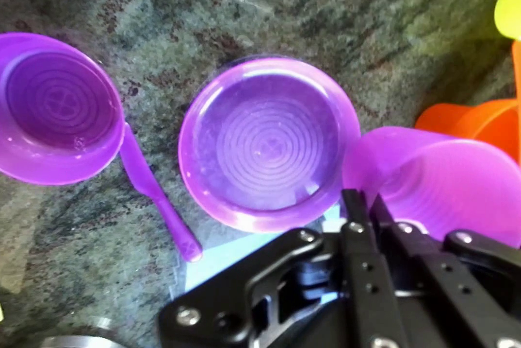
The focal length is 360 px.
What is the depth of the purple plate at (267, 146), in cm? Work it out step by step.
Physical size ≈ 18.5 cm
Edges: (237, 229), (295, 60)
Size in pixels = √((295 - 237)² + (229 - 60)²) = 179 px
Distance = focal length · physical size / size in pixels = 360 · 18.5 / 179 = 37.2 cm
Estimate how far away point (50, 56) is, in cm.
30.1
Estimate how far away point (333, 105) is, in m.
0.367
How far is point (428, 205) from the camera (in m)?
0.215
